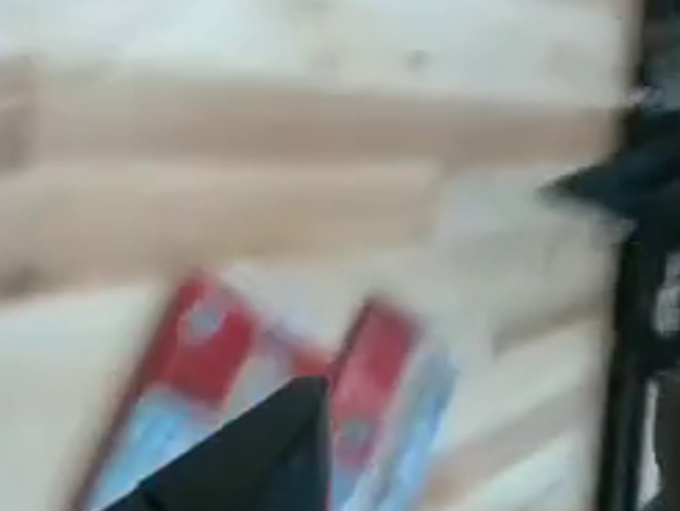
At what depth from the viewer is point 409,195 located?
508mm

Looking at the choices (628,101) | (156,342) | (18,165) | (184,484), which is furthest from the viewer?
(628,101)

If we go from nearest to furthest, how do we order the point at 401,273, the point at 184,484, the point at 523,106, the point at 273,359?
the point at 184,484 → the point at 273,359 → the point at 401,273 → the point at 523,106

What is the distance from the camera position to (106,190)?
340 mm

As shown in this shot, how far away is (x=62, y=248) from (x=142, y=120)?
5.9 cm

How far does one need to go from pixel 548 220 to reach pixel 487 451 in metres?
0.177

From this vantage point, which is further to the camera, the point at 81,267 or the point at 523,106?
the point at 523,106

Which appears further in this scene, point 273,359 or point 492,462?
point 492,462

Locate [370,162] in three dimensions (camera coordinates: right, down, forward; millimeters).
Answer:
(17, -49, 474)

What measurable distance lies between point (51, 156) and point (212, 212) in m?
0.082

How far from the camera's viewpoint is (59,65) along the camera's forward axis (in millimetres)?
318

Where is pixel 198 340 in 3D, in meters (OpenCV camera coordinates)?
(-0.059, 0.036, 0.388)

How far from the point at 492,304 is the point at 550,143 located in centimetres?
13.5

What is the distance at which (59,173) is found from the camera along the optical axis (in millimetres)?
323

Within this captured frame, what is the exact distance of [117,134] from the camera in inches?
13.47

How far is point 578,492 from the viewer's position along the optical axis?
796 mm

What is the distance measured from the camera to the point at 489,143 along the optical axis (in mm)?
578

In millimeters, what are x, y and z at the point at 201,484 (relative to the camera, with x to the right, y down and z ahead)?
(-12, 20, 79)

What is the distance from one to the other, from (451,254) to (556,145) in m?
0.165

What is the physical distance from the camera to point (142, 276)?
14.19 inches

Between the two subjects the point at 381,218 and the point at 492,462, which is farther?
the point at 492,462

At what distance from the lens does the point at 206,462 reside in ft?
0.278

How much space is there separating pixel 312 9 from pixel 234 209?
103 mm
